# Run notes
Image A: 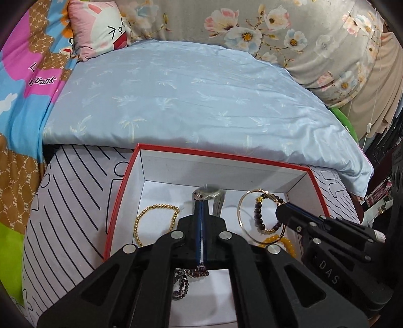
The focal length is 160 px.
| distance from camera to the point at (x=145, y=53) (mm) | 478 |
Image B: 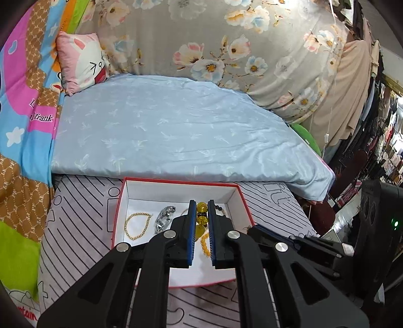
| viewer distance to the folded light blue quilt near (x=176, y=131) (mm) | 464 |
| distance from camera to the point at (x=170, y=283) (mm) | 189 |
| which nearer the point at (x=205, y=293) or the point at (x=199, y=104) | point at (x=205, y=293) |
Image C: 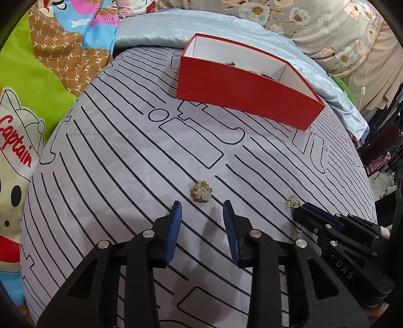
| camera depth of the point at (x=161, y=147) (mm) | 157 |
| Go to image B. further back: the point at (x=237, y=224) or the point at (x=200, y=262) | point at (x=237, y=224) |
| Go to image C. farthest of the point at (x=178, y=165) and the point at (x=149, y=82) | point at (x=149, y=82) |
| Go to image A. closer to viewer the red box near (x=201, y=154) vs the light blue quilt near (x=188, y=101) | red box |
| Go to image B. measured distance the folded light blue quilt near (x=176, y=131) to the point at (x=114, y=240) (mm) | 363 |
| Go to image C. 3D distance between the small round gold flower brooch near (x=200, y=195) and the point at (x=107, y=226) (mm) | 91 |
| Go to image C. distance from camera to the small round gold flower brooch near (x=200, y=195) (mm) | 138 |
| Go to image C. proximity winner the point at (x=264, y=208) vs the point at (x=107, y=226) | point at (x=107, y=226) |
